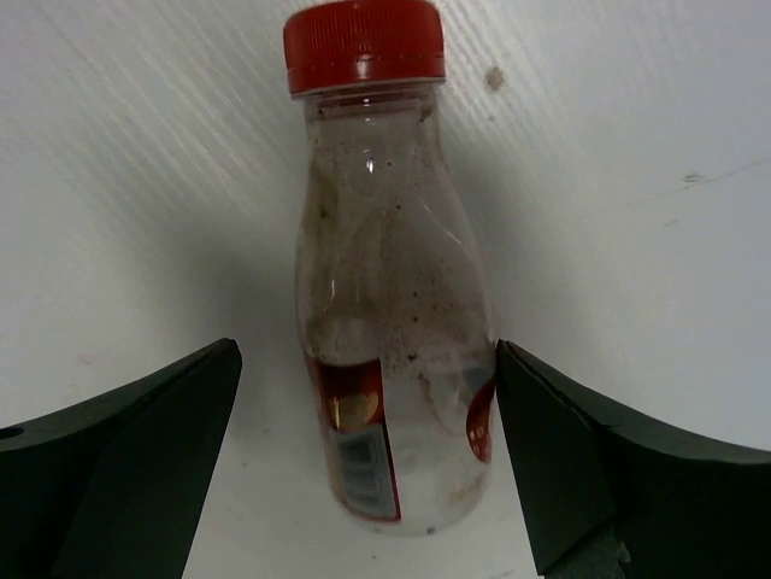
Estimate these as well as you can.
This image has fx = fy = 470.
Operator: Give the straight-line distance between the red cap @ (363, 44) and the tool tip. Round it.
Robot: Roughly 0.09m.
